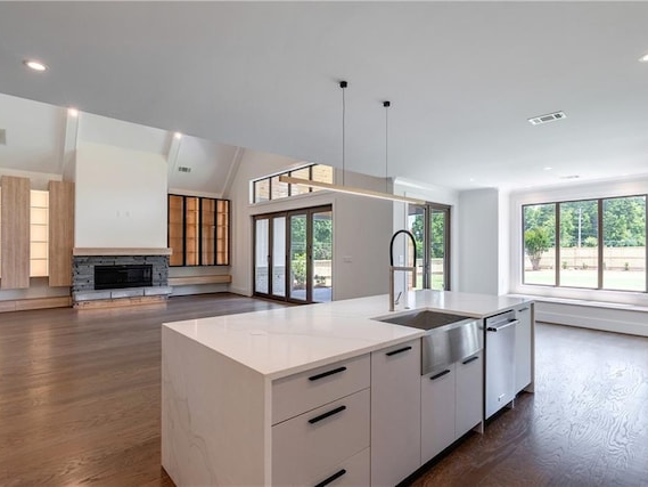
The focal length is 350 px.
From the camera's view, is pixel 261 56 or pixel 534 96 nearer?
pixel 261 56

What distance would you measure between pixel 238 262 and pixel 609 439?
8678 mm

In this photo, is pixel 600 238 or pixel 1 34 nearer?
pixel 1 34

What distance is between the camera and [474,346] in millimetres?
2459

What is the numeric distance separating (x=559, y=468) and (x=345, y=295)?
483cm

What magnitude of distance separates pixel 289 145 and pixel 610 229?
6174 mm

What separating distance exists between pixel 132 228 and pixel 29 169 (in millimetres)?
2390

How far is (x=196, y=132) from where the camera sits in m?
3.82

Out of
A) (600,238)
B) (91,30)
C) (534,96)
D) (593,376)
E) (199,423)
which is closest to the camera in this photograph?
(199,423)

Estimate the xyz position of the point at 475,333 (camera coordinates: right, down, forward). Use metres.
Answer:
(1.05, 0.63, 2.47)

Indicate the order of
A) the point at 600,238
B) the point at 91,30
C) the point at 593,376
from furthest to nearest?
1. the point at 600,238
2. the point at 593,376
3. the point at 91,30

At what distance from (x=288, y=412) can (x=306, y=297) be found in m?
6.50

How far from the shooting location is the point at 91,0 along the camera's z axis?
1785 millimetres

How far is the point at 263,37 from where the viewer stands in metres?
2.14

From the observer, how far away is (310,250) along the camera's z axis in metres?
7.81

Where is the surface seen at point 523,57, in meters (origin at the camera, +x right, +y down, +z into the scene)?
(1.33, -1.24, 2.38)

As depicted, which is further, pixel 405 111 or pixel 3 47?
pixel 405 111

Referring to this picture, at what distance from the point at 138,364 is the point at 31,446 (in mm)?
1615

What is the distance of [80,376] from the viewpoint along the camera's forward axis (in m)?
3.46

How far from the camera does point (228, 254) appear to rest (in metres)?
10.2

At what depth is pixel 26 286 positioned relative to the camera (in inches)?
274

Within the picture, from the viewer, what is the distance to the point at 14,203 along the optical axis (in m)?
6.84

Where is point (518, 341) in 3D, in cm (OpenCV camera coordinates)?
(168, 85, 309)
